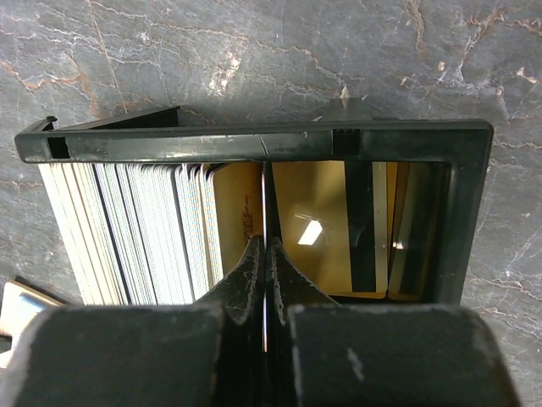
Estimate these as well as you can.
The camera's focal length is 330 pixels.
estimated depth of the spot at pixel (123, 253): 6 inches
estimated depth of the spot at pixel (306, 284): 4 inches
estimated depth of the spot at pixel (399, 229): 6 inches
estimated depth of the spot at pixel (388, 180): 6 inches
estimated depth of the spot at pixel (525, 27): 5 inches
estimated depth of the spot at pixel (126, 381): 1 inch
